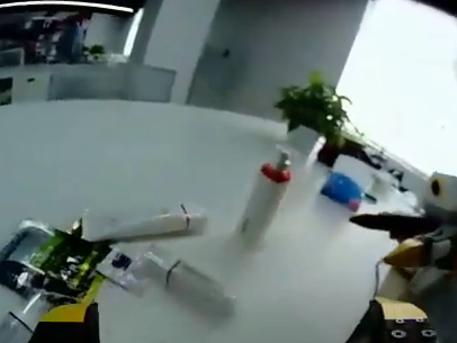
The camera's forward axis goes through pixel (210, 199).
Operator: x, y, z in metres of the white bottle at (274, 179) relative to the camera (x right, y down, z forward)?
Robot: 0.065, -0.031, 0.319
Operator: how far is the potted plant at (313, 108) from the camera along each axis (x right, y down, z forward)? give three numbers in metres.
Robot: 0.375, -0.403, 0.919
